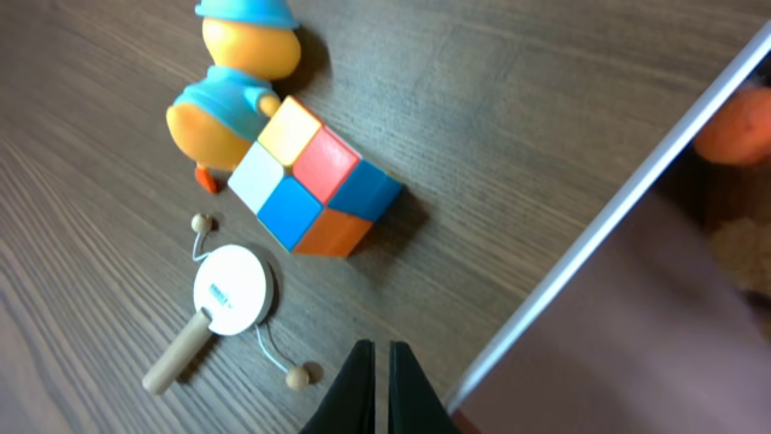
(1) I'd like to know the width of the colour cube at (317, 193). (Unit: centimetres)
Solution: 6.5 centimetres.
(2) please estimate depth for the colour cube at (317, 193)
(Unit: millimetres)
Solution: 157 millimetres.
